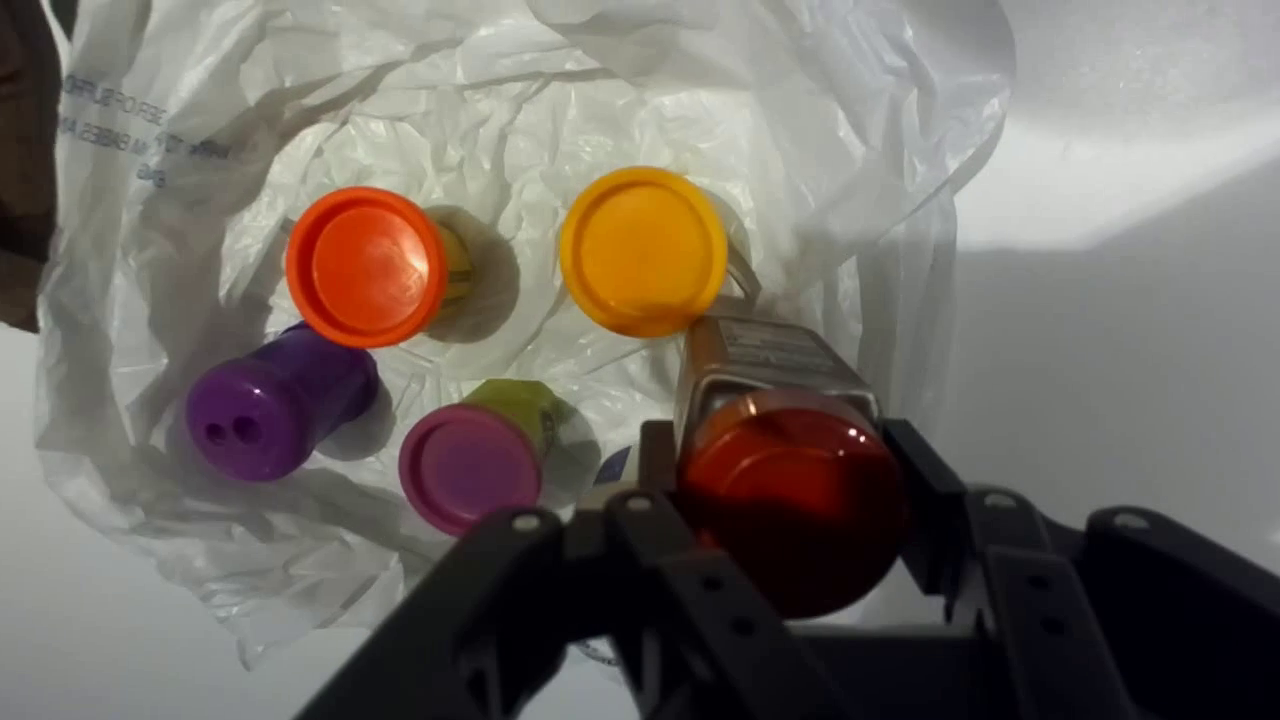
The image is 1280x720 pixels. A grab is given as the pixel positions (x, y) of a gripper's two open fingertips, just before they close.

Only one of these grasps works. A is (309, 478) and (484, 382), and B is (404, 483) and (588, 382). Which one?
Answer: B

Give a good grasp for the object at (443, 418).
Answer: [[426, 366], [550, 492]]

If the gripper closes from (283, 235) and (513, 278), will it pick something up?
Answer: Yes

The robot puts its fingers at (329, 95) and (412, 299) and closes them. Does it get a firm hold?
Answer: No

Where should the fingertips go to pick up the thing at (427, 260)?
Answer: [[343, 153], [447, 347]]

